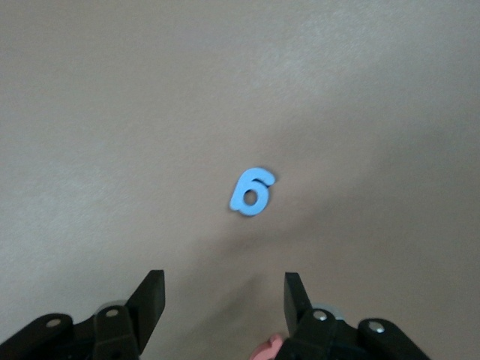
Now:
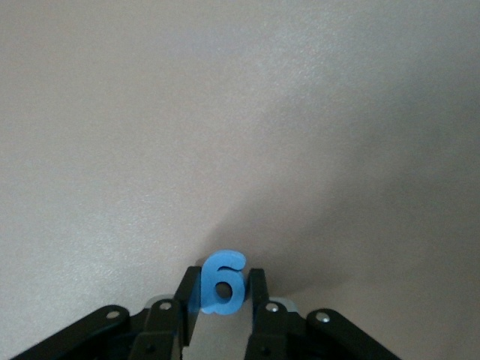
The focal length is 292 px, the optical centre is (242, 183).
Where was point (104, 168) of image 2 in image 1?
[176, 83]
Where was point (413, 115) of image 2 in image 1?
[416, 100]
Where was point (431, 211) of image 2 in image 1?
[411, 171]
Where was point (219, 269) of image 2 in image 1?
[252, 180]
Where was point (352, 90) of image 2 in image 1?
[379, 70]
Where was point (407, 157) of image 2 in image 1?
[405, 128]
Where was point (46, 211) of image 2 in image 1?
[119, 107]
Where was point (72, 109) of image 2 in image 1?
[159, 28]
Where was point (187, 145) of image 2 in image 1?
[248, 80]
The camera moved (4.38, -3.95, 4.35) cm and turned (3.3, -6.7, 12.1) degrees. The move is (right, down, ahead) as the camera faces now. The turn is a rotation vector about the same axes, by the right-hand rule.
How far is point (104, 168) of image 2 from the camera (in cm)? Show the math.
Match in image 1: (176, 83)
Lens distortion: small
Corrected for the turn = (176, 83) rotated by (-3.3, 6.7, -12.1) degrees = (195, 115)
Shift in x = 195 − 104 = 91 px
Pixels from centre = 195 − 242 = -47 px
Depth = (focal length × move right − pixels from centre × move ahead) / shift = (292 × 4.38 − (-47) × 4.35) / 91 = (1278.96 − (-204.45)) / 91 = 1483.41 / 91 = 16.3 cm
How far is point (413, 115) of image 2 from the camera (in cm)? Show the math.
Match in image 1: (416, 100)
Lens distortion: small
Corrected for the turn = (416, 100) rotated by (-3.3, 6.7, -12.1) degrees = (440, 72)
Shift in y = 72 − 115 = -43 px
Pixels from centre = 72 − 183 = -111 px
Depth = (focal length × move down − pixels from centre × move ahead) / shift = (292 × (-3.95) − (-111) × 4.35) / (-43) = (-1153.4 − (-482.85)) / (-43) = -670.55 / (-43) = 15.6 cm
